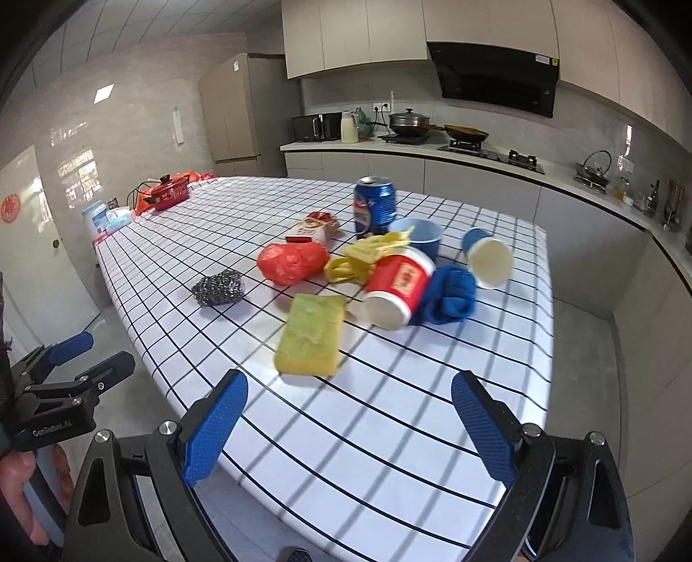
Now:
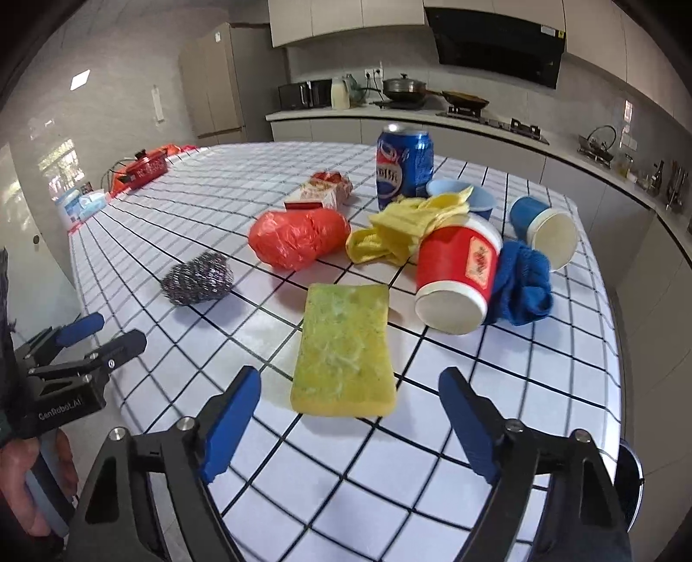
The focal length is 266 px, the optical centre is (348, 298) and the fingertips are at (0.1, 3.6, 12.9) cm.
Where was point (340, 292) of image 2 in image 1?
[313, 299]
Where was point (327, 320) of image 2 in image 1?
[302, 315]
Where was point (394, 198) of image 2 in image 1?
[365, 235]
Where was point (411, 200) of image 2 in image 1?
[374, 237]
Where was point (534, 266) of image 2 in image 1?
[458, 282]
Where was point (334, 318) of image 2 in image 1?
[306, 314]
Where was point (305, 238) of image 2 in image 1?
[295, 263]
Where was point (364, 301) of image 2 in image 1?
[328, 304]
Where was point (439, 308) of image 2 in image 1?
[375, 309]
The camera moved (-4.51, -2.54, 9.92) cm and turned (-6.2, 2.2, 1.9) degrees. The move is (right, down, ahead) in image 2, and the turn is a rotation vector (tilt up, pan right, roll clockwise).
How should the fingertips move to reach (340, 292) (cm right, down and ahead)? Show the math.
Match in image 1: (313, 299)
Lens distortion: small
With the camera's turn undone = (313, 299) rotated by (6.2, -2.2, -1.9) degrees = (302, 271)
Disparity in x = 302 - 340 = -38 px
Pixels from centre = 302 - 348 = -46 px
Depth = (focal length × move right - pixels from centre × move ahead) / disparity = (266 × (-4.51) - (-46) × 9.92) / (-38) = (-1199.66 - (-456.32)) / (-38) = -743.34 / (-38) = 19.6 cm
Right of the camera = (x - centre x) × depth / focal length = (340 - 348) × 19.6 / 266 = -0.6 cm
Down from the camera = (y - centre y) × depth / focal length = (292 - 298) × 19.6 / 266 = -0.4 cm
From the fingertips = (right, down, depth) - fingertips = (-0.6, -0.4, 19.6) - (0.1, 3.6, 12.9) = (-0.7, -4.0, 6.7) cm
Between the fingers? no
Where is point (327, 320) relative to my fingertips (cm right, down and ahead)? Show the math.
Match in image 1: (302, 315)
Lens distortion: small
With the camera's turn undone = (302, 315) rotated by (6.2, -2.2, -1.9) degrees = (292, 288)
Disparity in x = 292 - 327 = -35 px
Pixels from centre = 292 - 348 = -56 px
Depth = (focal length × move right - pixels from centre × move ahead) / disparity = (266 × (-4.51) - (-56) × 9.92) / (-35) = (-1199.66 - (-555.52)) / (-35) = -644.14 / (-35) = 18.4 cm
Right of the camera = (x - centre x) × depth / focal length = (327 - 348) × 18.4 / 266 = -1.5 cm
Down from the camera = (y - centre y) × depth / focal length = (320 - 298) × 18.4 / 266 = 1.5 cm
From the fingertips = (right, down, depth) - fingertips = (-1.5, 1.5, 18.4) - (0.1, 3.6, 12.9) = (-1.6, -2.1, 5.5) cm
Between the fingers? no
